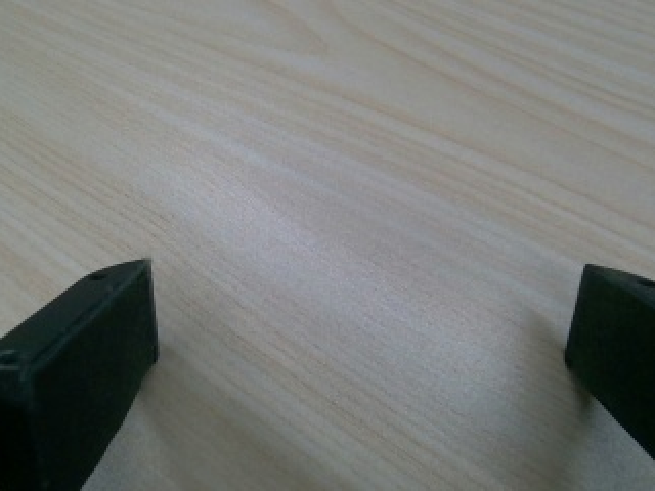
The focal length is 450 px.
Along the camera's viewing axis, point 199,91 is 5.3 inches out.
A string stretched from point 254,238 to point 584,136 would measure 3.9 inches.
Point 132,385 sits 3.0 inches from the camera.
